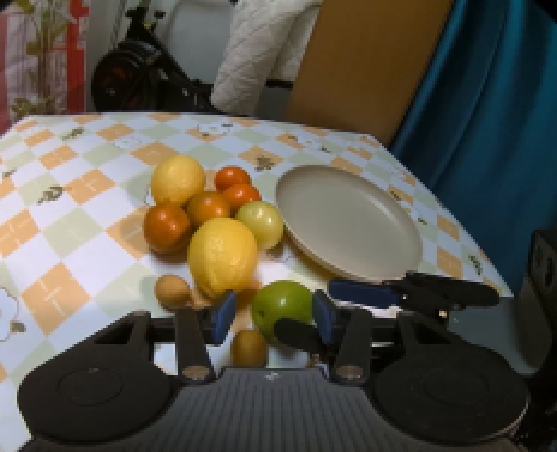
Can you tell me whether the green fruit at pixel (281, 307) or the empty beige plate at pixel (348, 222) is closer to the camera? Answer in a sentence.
The green fruit is nearer the lens.
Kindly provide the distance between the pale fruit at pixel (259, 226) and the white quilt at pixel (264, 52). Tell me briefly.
Around 28 inches, point to point.
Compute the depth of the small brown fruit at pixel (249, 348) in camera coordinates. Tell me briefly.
Close to 6 inches.
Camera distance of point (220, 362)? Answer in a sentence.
That's 7 inches.
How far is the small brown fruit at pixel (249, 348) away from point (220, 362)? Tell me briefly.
About 1 inch, straight-line.
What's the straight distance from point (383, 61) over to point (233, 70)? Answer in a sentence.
I get 18 inches.
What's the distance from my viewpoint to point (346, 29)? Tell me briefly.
About 19 inches from the camera.
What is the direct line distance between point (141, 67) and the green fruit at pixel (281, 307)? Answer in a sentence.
It's about 48 inches.
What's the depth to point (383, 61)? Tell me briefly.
About 20 inches from the camera.
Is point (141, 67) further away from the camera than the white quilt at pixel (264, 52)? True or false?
true
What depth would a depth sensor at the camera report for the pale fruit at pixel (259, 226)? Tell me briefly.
Maybe 9 inches.
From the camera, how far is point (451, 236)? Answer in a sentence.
It's 15 inches away.
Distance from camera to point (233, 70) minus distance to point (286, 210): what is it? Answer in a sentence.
Point (233, 70) is 16 inches farther back.
